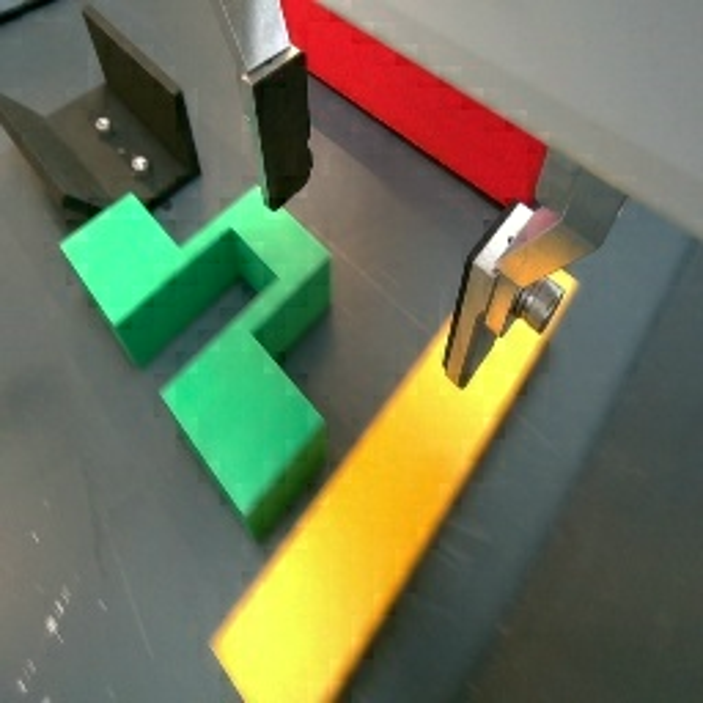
In camera coordinates, the spot at pixel (479, 372) has a depth of 7.5 inches.
Going straight from the spot at pixel (254, 632) to the spot at pixel (470, 407) covers 4.2 inches.
Of the spot at pixel (254, 632) and the spot at pixel (344, 388), nearest the camera position is the spot at pixel (254, 632).
